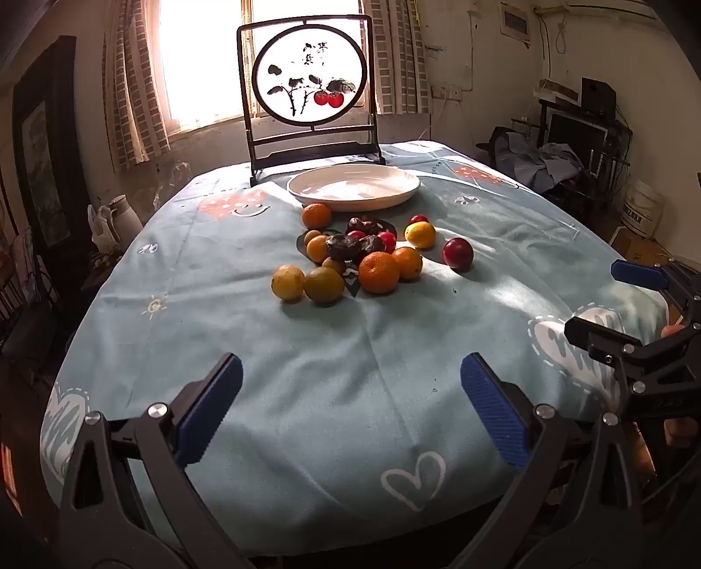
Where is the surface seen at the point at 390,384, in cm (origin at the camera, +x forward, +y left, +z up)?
(20.1, -3.2, -8.5)

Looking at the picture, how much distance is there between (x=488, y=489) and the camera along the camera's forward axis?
12.1 cm

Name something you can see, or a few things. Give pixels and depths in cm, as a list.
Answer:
- single red plum (458, 253): 30.7 cm
- large orange (378, 272): 27.4 cm
- framed round screen (309, 74): 54.9 cm
- white plate (352, 187): 54.0 cm
- bench (350, 372): 21.4 cm

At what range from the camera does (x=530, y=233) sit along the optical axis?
0.35 metres

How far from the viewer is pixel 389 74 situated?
91.7 cm

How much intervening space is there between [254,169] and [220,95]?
0.80 metres

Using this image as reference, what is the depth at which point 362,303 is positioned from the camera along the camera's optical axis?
0.28m

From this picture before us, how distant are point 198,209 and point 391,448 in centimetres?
56.0

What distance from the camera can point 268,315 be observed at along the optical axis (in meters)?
0.28

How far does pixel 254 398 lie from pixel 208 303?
154 millimetres

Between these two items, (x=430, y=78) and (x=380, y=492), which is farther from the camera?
(x=430, y=78)

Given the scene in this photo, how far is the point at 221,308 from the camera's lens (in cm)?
28.6

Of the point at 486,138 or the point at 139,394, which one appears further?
the point at 486,138

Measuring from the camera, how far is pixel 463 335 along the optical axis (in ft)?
0.78

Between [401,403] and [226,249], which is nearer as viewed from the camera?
[401,403]

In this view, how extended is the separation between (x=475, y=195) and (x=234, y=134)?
1158 mm

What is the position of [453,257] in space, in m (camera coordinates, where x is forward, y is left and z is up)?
(0.310, -0.124, 0.025)

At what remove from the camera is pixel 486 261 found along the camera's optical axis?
0.32 m
